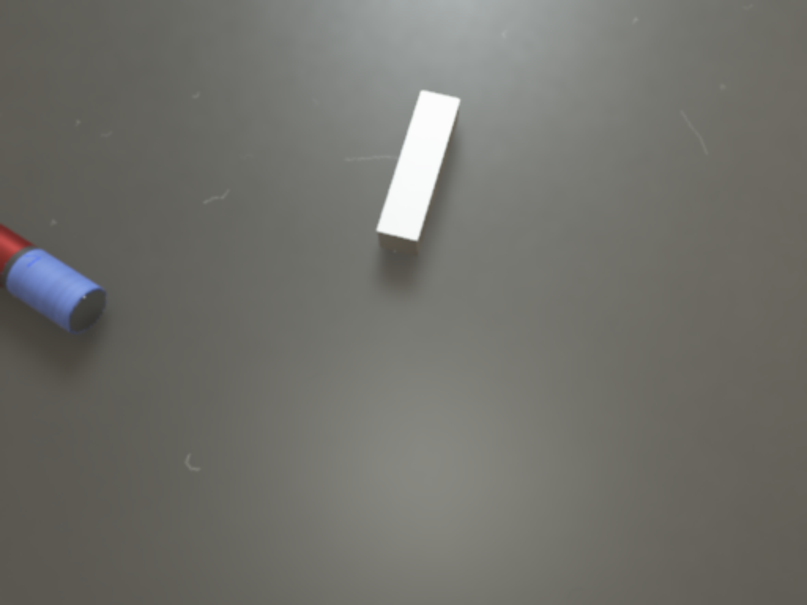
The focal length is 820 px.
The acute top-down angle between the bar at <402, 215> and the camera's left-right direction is 74 deg.
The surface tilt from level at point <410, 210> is 0 deg.
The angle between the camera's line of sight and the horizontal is 70 deg.
